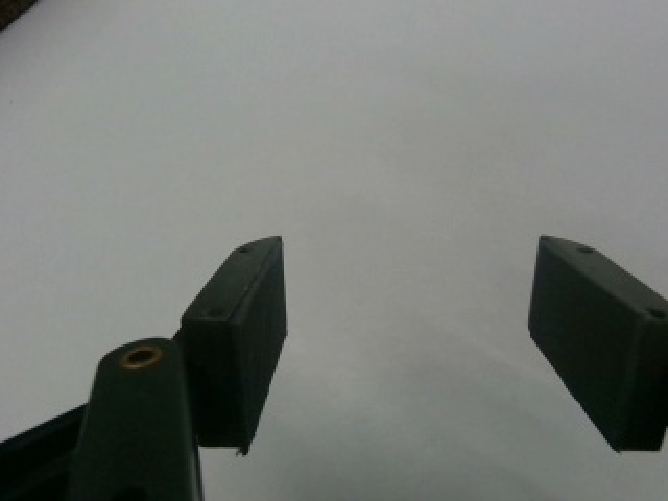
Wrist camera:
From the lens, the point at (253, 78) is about 23.1 cm away.
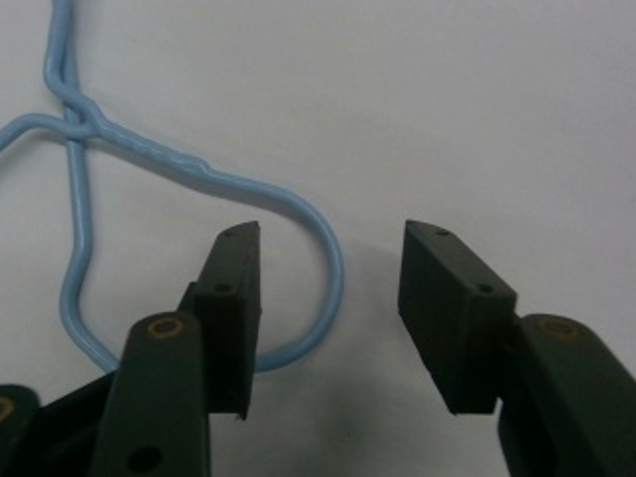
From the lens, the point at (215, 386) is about 7.4 cm away.
